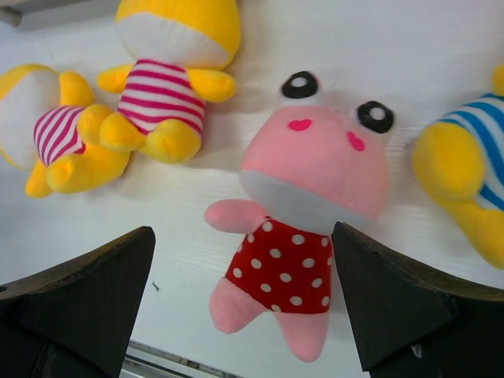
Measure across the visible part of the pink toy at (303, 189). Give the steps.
Real span ≈ 17.0 cm
Edges: (243, 327), (337, 113)
Apparent span = √((337 - 243)² + (327 - 113)²) = 234 px
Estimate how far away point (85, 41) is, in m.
0.380
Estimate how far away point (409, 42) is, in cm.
24.8
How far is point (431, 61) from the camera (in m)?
0.242
